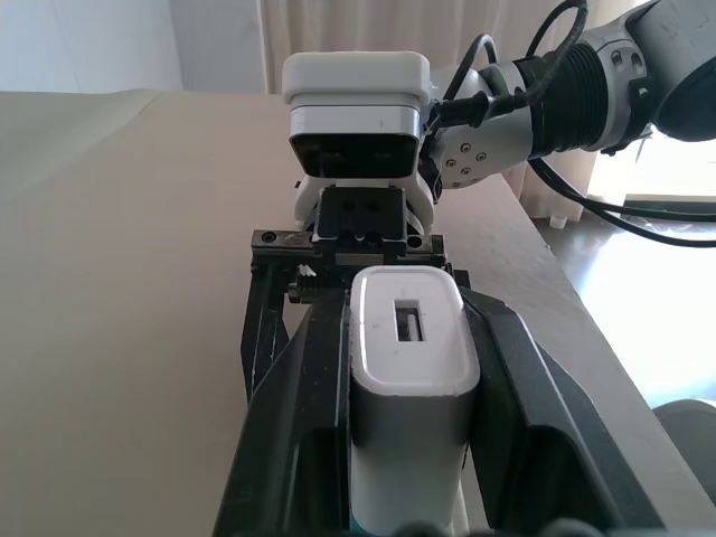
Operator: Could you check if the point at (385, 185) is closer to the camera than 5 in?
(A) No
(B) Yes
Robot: A
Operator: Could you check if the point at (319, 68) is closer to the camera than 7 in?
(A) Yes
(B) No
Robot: A
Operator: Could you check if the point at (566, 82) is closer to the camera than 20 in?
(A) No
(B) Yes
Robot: B
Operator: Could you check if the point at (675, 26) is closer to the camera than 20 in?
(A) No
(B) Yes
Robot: B
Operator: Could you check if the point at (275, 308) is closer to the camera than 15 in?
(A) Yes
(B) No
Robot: A
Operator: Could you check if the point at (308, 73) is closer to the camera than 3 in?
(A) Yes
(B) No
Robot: B
